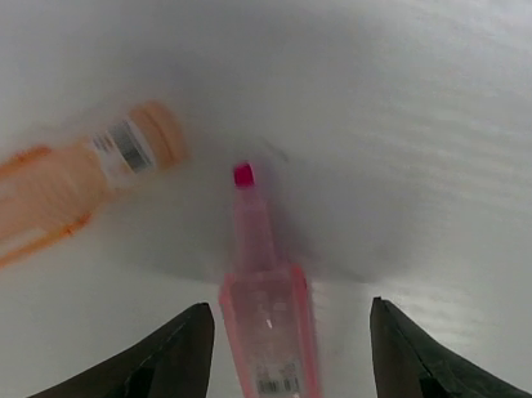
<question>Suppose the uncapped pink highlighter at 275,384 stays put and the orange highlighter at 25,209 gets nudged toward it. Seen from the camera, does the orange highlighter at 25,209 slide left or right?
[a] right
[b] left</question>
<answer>a</answer>
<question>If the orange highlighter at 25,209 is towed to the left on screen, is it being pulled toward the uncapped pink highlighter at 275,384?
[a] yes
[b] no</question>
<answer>b</answer>
